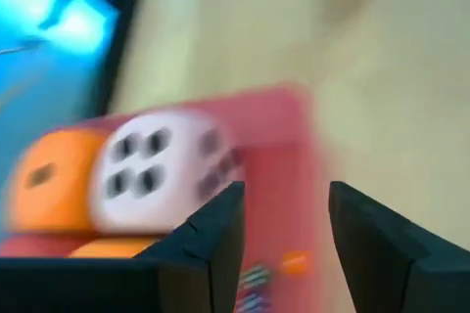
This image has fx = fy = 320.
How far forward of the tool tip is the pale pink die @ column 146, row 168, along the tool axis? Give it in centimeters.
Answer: Around 8.2 centimeters forward.
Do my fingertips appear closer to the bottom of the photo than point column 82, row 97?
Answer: Yes.
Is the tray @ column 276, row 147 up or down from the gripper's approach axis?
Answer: For pointing at the tray @ column 276, row 147, the required vertical shift in the gripper's frame is down.
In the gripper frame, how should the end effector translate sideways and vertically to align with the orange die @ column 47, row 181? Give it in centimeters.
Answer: The gripper should go 16.2 centimeters left and 5.2 centimeters down.
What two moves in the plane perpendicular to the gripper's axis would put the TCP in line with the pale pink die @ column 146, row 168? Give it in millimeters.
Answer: Go 78 millimeters left and 28 millimeters down.
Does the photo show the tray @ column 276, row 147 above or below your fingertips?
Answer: The tray @ column 276, row 147 appears above the fingertips in the photo.
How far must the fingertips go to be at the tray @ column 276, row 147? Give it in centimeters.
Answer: Around 15.2 centimeters, I'd say.
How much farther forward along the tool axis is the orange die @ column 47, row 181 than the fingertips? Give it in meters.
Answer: Still 0.109 meters.
